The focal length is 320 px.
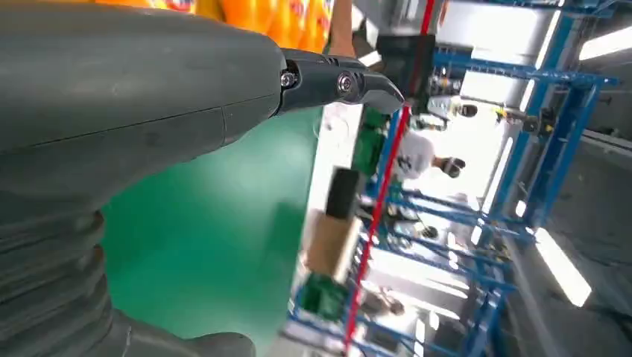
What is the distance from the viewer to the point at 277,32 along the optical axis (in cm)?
44.3

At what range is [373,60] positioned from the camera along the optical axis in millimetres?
942

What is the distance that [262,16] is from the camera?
403 mm

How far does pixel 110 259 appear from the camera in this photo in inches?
12.57
